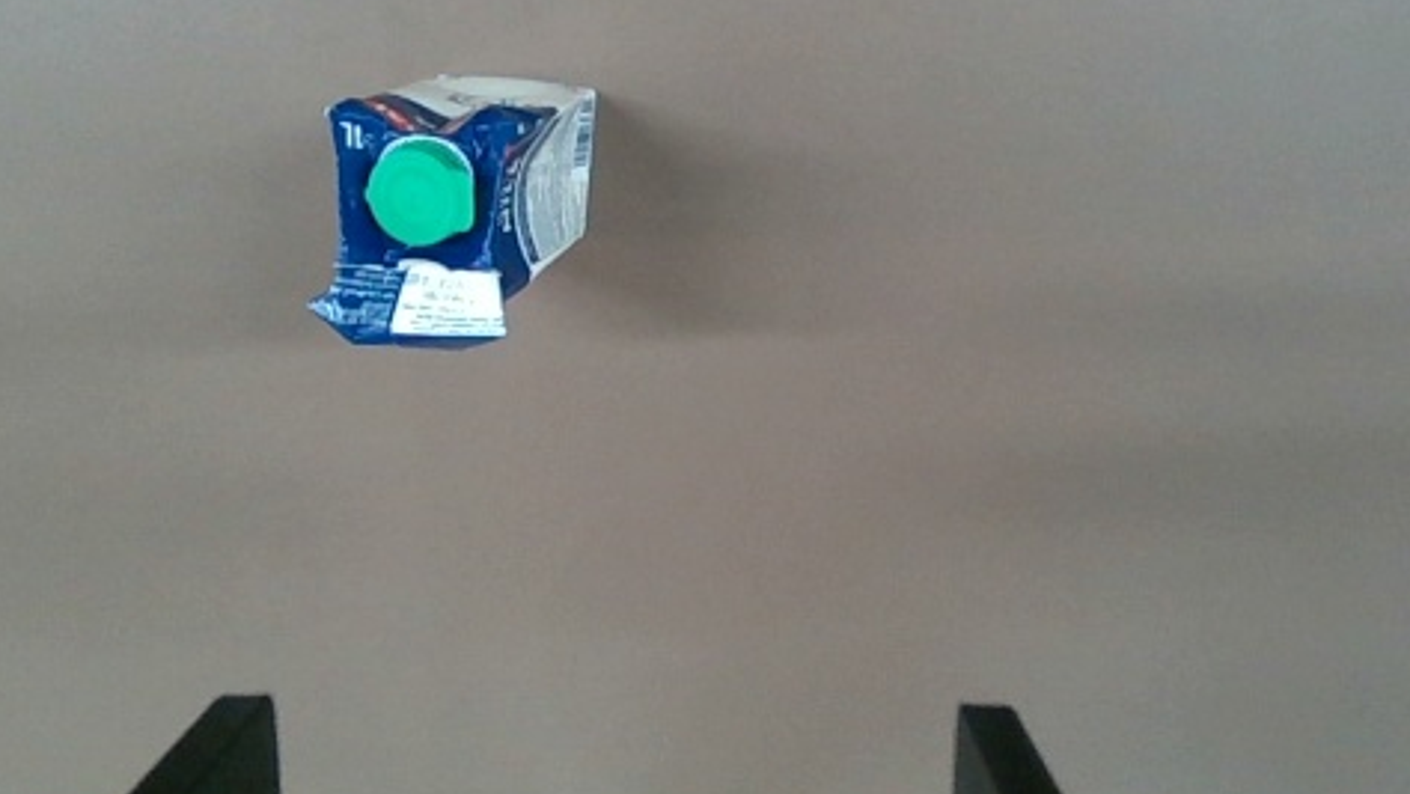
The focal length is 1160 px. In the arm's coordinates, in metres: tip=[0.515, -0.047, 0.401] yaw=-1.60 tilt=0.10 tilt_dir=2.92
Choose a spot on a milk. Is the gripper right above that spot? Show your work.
Milk: pixel (453, 218)
Where the gripper would land: (688, 257)
Gap right in the image ≈ -0.067 m
Gap up in the image ≈ 0.047 m
Image right, in the arm's axes = (cos(yaw), sin(yaw)) = (cos(-1.60), sin(-1.60)) = (-0.029, -1.000)
Image up, in the arm's axes = (-sin(yaw), cos(yaw)) = (1.000, -0.029)
Move = gap right · image right + gap up · image up = -0.067 · (-0.029, -1.000) + 0.047 · (1.000, -0.029) = (0.049, 0.066) m
New position = tip + move = (0.515, -0.047) + (0.049, 0.066) = (0.564, 0.019) m
Length of the move = √(0.049² + 0.066²) = 0.082 m
Lined up (within 0.02 m)? 0.082 ≥ 0.02, so no
